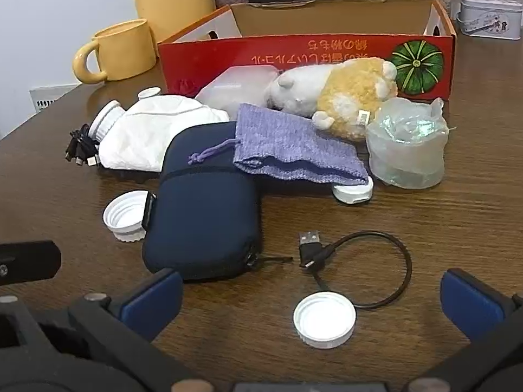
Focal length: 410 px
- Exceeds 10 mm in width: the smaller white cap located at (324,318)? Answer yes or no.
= yes
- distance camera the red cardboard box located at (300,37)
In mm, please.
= 391
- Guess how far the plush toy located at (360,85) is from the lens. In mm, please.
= 298
